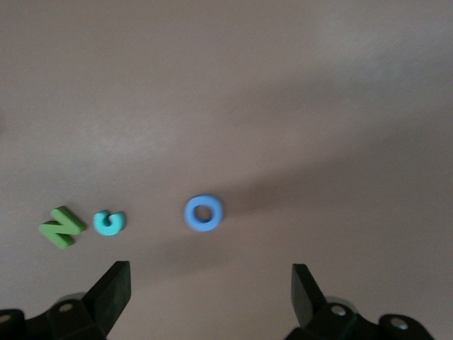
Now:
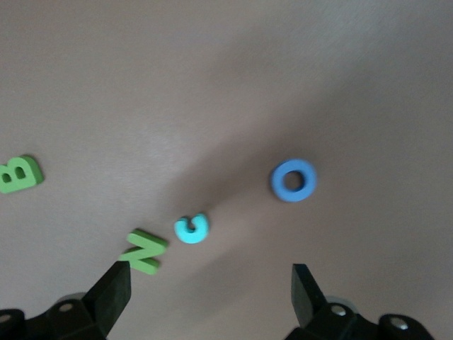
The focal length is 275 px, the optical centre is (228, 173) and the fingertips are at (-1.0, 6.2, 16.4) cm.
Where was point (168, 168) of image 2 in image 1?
[105, 166]
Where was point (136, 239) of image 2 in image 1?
[58, 215]
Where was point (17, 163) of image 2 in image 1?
out of view
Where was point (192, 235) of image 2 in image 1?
[107, 228]
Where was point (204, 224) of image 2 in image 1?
[120, 223]
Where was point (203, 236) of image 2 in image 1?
[116, 232]
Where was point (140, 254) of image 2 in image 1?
[58, 228]
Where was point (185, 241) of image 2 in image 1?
[98, 231]
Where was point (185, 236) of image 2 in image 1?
[100, 227]
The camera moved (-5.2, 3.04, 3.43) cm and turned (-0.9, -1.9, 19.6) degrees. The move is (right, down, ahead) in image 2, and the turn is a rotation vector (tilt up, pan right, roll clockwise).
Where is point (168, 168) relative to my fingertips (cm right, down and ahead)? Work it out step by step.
Match in image 1: (105, 166)
Lens distortion: small
With the camera's turn undone = (105, 166) rotated by (0.9, 1.9, -19.6) degrees = (120, 201)
Parallax in x = 120 - 168 = -48 px
Pixels from centre = 120 - 228 = -108 px
Depth = (focal length * move right - pixels from centre * move ahead) / parallax = (275 * (-5.2) - (-108) * 3.43) / (-48) = (-1430 - (-370.44)) / (-48) = -1059.56 / (-48) = 22.1 cm
Right of the camera = (x - centre x) * depth / focal length = (168 - 228) * 22.1 / 275 = -4.8 cm
Down from the camera = (y - centre y) * depth / focal length = (168 - 173) * 22.1 / 275 = -0.4 cm
Offset = (right, down, depth) - fingertips = (-4.8, -0.4, 22.1) - (-1.0, 6.2, 16.4) = (-3.8, -6.6, 5.7) cm
Between the fingers? no
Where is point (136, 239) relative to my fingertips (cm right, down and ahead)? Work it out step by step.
Match in image 1: (58, 215)
Lens distortion: small
With the camera's turn undone = (58, 215) rotated by (0.9, 1.9, -19.6) degrees = (93, 262)
Parallax in x = 93 - 136 = -43 px
Pixels from centre = 93 - 228 = -135 px
Depth = (focal length * move right - pixels from centre * move ahead) / parallax = (275 * (-5.2) - (-135) * 3.43) / (-43) = (-1430 - (-463.05)) / (-43) = -966.95 / (-43) = 22.5 cm
Right of the camera = (x - centre x) * depth / focal length = (136 - 228) * 22.5 / 275 = -7.5 cm
Down from the camera = (y - centre y) * depth / focal length = (239 - 173) * 22.5 / 275 = 5.4 cm
Offset = (right, down, depth) - fingertips = (-7.5, 5.4, 22.5) - (-1.0, 6.2, 16.4) = (-6.5, -0.8, 6.1) cm
Between the fingers? no
